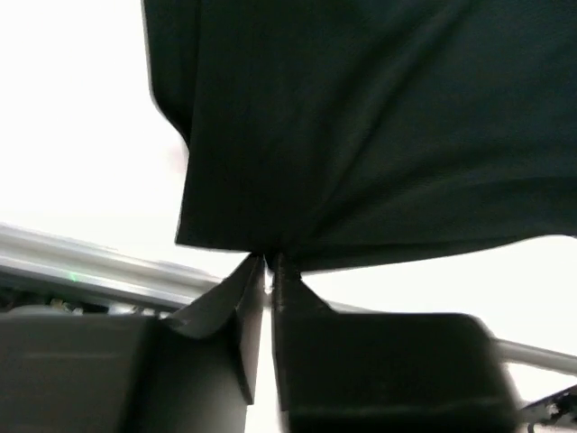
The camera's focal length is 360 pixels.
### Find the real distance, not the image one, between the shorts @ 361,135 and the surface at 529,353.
12.4 inches

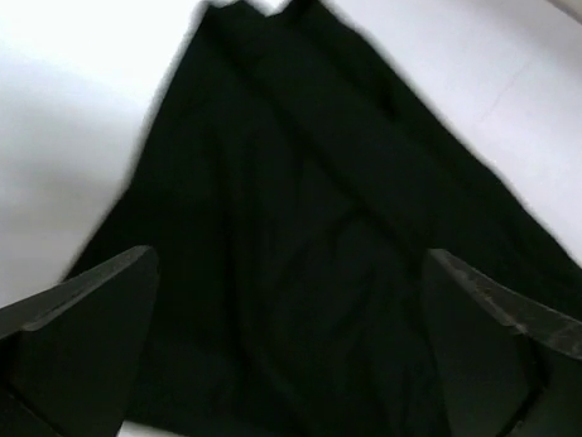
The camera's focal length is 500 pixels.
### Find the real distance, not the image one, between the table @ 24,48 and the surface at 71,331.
7.4 inches

